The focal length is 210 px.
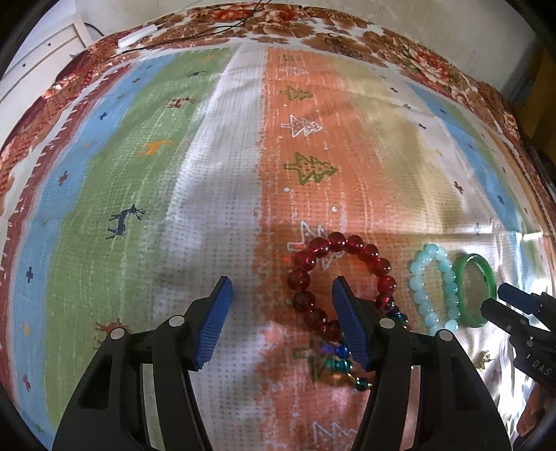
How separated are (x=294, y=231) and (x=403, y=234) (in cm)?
9.0

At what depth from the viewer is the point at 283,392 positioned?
9.5 centimetres

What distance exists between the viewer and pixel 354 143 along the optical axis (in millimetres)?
195

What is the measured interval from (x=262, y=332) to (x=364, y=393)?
79 millimetres

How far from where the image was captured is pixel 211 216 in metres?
0.140

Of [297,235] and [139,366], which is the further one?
[297,235]

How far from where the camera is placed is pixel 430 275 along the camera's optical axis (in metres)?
0.138

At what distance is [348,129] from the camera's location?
20.6 cm

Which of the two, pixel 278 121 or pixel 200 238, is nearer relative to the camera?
pixel 200 238

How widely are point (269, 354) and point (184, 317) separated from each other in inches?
2.19

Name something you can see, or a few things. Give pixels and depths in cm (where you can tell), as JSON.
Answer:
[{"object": "green bangle", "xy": [475, 290]}, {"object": "multicoloured bead bracelet", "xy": [342, 360]}, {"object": "pale blue bead bracelet", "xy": [434, 287]}, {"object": "red bead bracelet", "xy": [347, 278]}, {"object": "striped cloth", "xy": [208, 172], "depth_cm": 15.7}]

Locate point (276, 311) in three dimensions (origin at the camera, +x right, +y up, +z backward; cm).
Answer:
(-0.3, -4.8, -11.8)

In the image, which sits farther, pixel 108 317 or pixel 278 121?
pixel 278 121

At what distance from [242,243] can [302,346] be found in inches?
2.92

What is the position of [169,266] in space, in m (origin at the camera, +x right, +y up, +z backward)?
(-0.070, -0.024, -0.119)

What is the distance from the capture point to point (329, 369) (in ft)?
0.345

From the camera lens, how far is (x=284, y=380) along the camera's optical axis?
0.324ft

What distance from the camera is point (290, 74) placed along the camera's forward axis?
9.99 inches
